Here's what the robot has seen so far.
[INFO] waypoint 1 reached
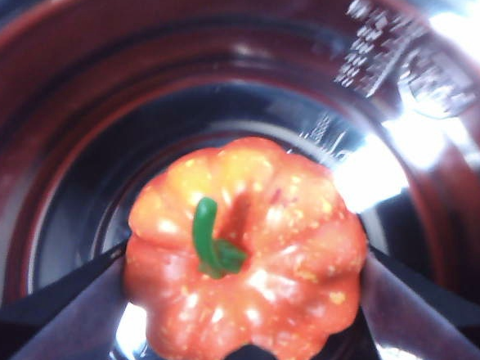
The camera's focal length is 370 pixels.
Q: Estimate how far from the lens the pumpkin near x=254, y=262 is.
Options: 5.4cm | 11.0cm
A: 11.0cm
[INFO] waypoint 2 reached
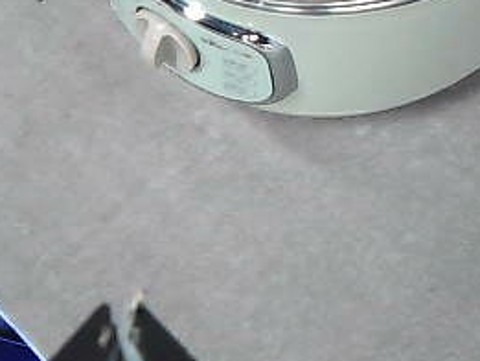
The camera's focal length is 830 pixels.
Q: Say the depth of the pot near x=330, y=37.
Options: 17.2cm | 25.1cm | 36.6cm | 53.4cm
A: 36.6cm
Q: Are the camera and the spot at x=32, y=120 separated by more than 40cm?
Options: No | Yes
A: Yes
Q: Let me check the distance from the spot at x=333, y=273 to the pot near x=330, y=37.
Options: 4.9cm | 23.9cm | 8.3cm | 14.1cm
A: 14.1cm
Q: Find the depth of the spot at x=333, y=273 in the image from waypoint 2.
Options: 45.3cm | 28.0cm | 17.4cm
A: 45.3cm
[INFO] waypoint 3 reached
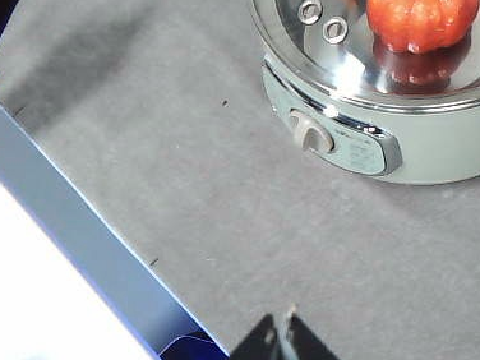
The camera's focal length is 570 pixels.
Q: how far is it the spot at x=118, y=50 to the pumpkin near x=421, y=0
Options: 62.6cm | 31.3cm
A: 31.3cm
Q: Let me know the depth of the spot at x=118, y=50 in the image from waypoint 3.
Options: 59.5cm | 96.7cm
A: 59.5cm
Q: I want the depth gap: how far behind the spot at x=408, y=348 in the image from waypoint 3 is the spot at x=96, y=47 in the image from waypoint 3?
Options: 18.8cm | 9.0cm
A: 18.8cm
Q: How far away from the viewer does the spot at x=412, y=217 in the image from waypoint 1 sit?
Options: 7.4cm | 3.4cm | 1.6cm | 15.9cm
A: 15.9cm
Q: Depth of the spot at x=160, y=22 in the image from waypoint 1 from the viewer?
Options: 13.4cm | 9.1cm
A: 13.4cm
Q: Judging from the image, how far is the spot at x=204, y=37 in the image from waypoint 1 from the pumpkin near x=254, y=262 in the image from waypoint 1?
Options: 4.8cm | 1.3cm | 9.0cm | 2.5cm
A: 9.0cm
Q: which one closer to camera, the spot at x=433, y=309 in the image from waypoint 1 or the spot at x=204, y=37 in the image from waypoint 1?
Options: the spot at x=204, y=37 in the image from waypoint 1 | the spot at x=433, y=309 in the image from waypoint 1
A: the spot at x=433, y=309 in the image from waypoint 1
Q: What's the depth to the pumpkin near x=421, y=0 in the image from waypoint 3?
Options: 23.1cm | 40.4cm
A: 40.4cm
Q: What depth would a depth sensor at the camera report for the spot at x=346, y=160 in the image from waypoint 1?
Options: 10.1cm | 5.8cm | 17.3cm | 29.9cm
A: 17.3cm
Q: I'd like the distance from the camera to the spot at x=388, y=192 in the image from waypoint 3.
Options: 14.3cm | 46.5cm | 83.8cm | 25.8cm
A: 46.5cm
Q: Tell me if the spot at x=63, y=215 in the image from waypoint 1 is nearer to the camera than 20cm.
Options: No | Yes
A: Yes
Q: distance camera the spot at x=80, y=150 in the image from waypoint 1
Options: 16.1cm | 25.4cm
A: 16.1cm
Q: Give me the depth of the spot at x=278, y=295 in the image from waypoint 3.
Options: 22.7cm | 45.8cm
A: 45.8cm
